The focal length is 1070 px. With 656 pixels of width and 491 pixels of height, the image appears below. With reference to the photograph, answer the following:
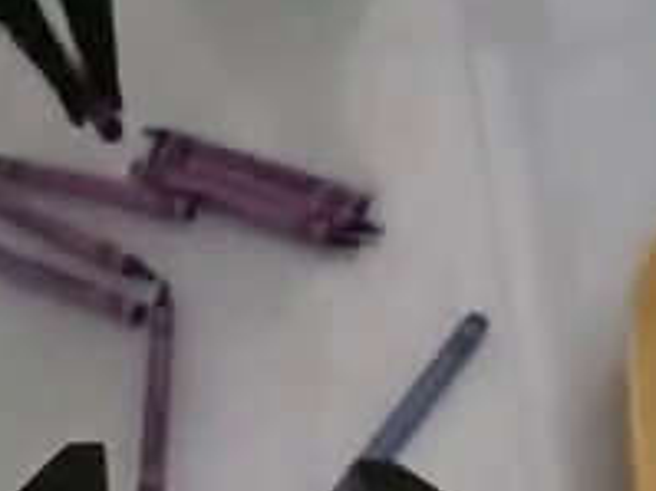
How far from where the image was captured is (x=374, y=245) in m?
0.399

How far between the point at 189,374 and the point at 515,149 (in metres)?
0.152

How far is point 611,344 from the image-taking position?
0.383 metres

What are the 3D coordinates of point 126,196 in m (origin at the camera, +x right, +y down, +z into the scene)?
(-0.077, -0.019, 0.400)

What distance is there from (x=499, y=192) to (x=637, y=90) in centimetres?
7.3

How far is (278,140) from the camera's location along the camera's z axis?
42.3 centimetres

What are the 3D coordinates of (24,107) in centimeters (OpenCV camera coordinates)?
(-12.4, -5.7, 42.7)

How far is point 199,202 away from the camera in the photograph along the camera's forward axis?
1.322 feet

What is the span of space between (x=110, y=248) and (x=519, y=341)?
147 mm

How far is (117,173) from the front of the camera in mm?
411

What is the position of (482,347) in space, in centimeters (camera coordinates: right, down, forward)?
(5.1, 3.5, 38.0)

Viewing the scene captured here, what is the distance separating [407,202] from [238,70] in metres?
0.090

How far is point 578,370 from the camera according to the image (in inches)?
14.85

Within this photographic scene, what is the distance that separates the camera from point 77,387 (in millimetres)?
363

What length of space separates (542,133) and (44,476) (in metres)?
0.357

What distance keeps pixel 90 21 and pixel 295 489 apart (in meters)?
0.166

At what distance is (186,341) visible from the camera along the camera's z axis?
14.76 inches

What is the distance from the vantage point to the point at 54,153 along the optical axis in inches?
16.36
